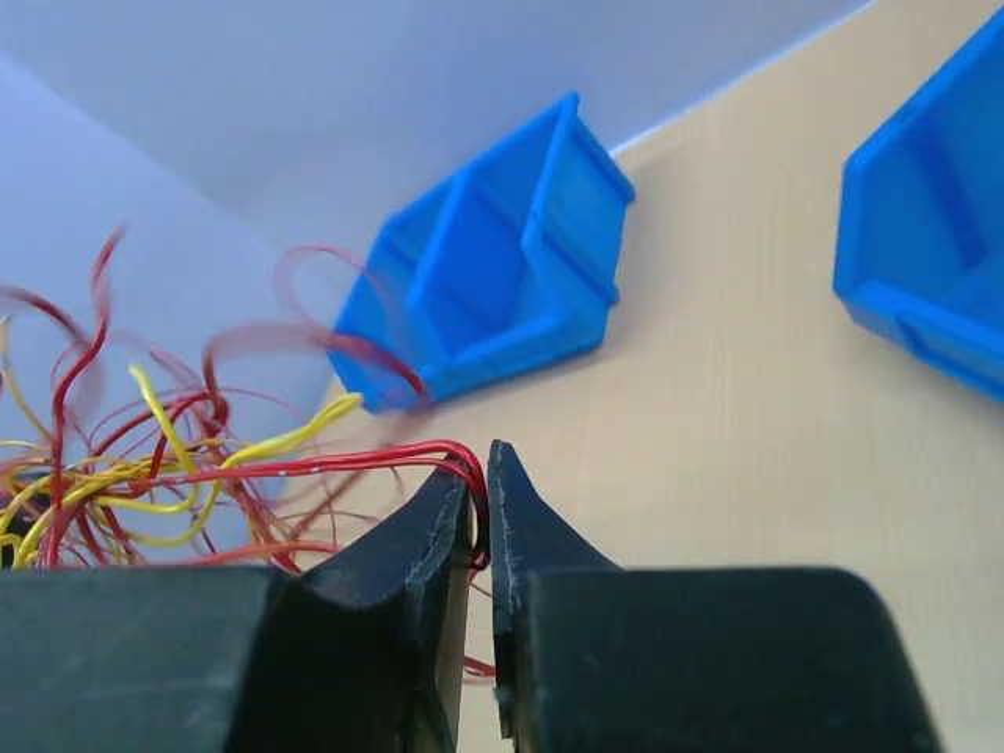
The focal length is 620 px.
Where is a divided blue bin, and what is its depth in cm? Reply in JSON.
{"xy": [493, 270], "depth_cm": 64.5}
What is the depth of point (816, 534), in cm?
31.8
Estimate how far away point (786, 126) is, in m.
0.51
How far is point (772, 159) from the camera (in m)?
0.50
